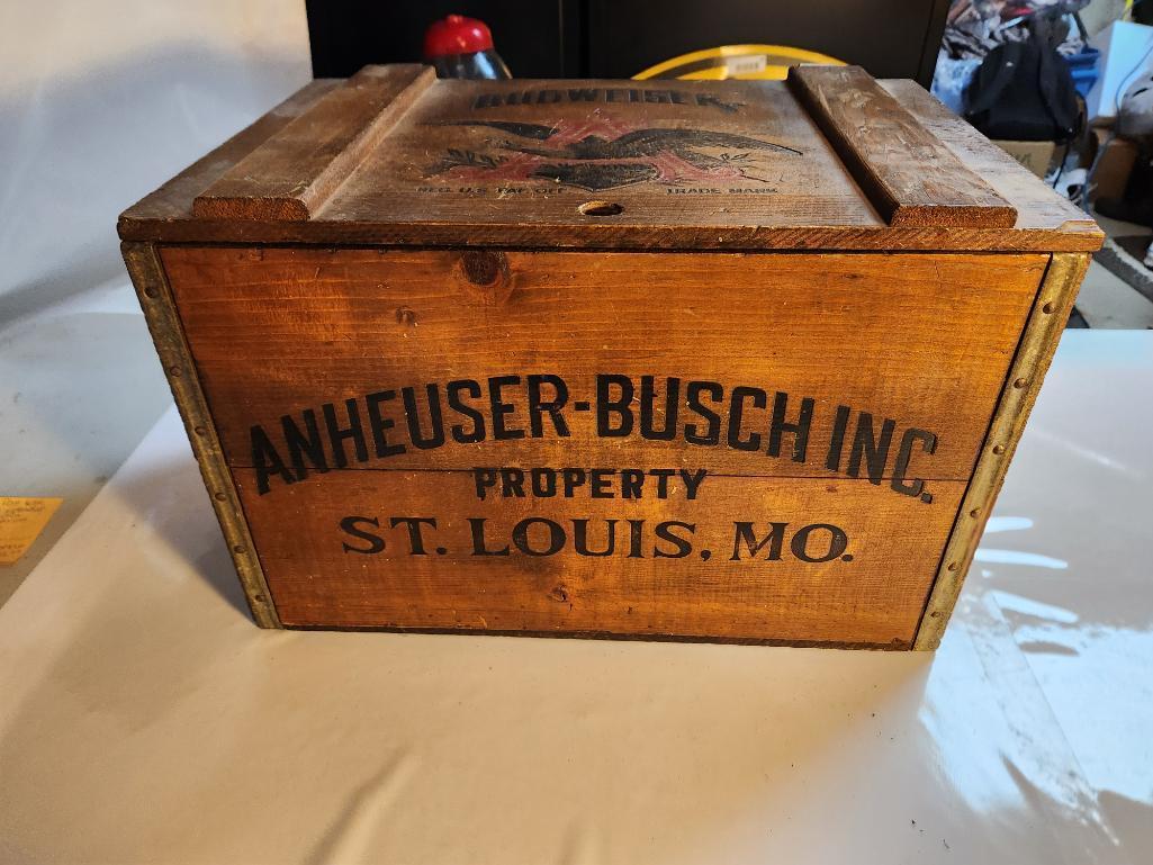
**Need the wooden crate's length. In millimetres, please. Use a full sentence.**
The span of the wooden crate along its longest direction is 448 mm.

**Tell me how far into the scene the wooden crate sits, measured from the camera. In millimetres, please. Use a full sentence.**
The wooden crate lies at roughly 559 mm from the camera.

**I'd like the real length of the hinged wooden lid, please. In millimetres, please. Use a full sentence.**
In the real world, the longest dimension of the hinged wooden lid is about 485 mm.

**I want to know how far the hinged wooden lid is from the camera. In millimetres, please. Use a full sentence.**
The distance between the lens and the hinged wooden lid is 600 mm.

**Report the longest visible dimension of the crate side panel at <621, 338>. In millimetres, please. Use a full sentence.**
Tip to tip, the crate side panel at <621, 338> measures about 395 mm.

